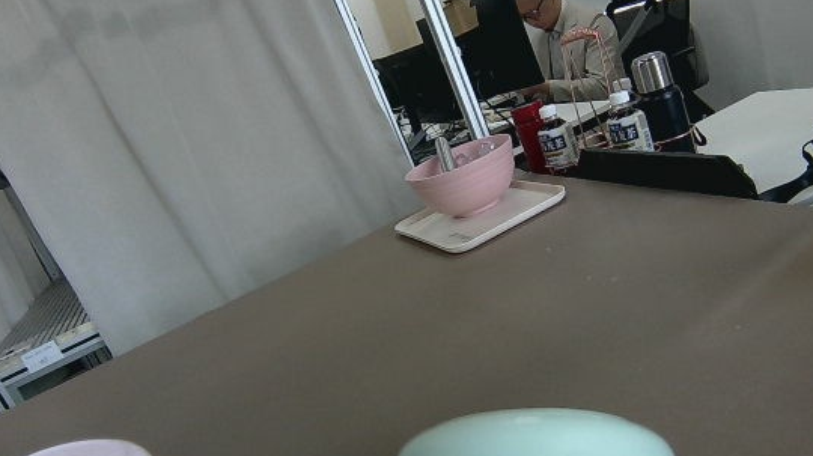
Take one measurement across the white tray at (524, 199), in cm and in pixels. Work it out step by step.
Actual size ≈ 24.9 cm
Opposite edges: (417, 239), (563, 192)
Apparent size = √((563 - 417)² + (239 - 192)²) = 153 px
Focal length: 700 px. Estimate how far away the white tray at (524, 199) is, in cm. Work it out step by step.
Distance = focal length · actual size / apparent size = 700 · 24.9 / 153 = 113.9 cm
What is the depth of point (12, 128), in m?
1.581
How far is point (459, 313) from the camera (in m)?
0.819
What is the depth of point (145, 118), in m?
1.702
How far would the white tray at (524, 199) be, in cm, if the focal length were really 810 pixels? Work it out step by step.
Distance = focal length · actual size / apparent size = 810 · 24.9 / 153 = 131.8 cm
